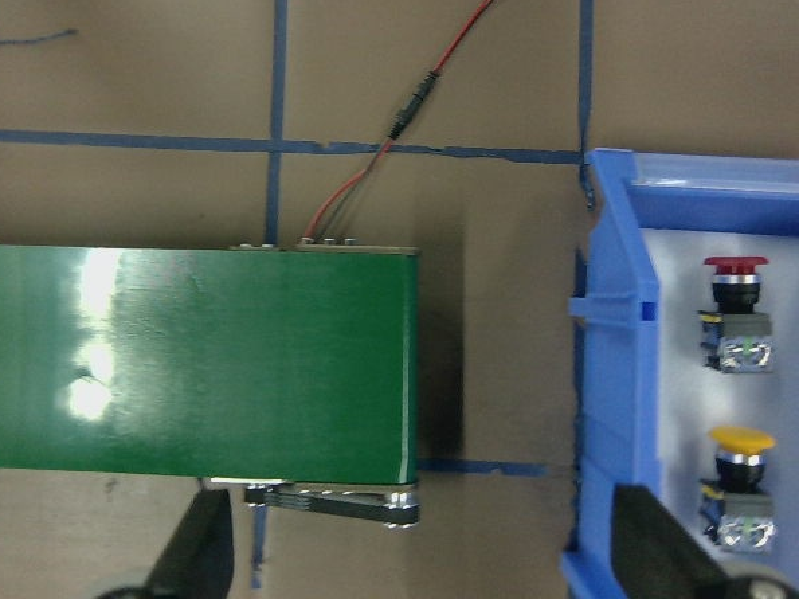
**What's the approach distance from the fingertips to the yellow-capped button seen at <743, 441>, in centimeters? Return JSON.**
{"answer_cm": 24.2}

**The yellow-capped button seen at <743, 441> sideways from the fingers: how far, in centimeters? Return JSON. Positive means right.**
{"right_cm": 23.2}

